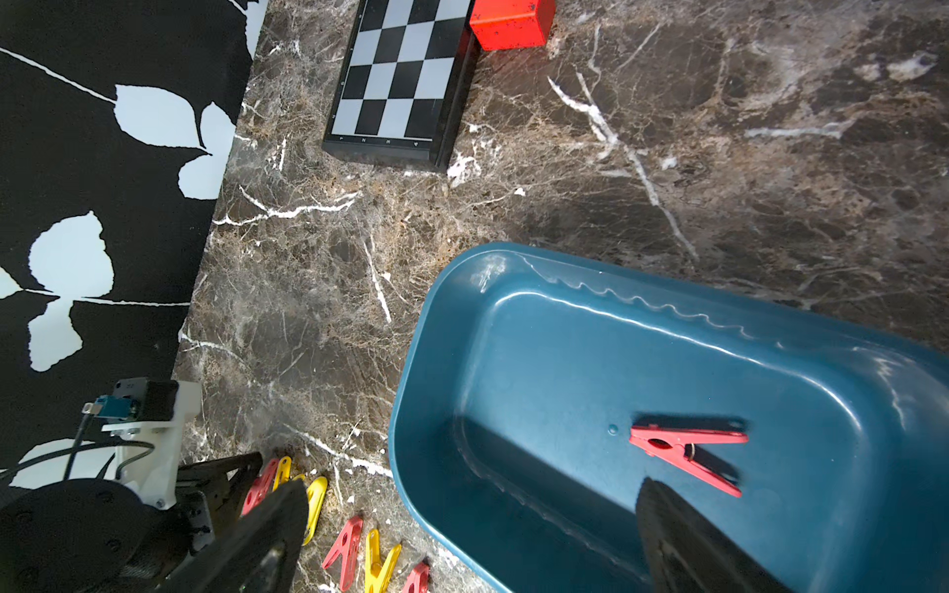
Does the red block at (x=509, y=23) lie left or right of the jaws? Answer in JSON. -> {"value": "right"}
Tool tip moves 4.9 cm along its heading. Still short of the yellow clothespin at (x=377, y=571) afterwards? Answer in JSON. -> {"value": true}
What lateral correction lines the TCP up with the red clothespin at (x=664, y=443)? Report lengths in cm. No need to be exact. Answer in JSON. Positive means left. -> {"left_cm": -11}
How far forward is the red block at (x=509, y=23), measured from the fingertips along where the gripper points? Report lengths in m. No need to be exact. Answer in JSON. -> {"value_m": 0.26}
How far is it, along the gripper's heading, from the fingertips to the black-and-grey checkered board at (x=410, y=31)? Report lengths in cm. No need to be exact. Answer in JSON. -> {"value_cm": 30}
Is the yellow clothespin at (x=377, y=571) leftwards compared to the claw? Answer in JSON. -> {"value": true}
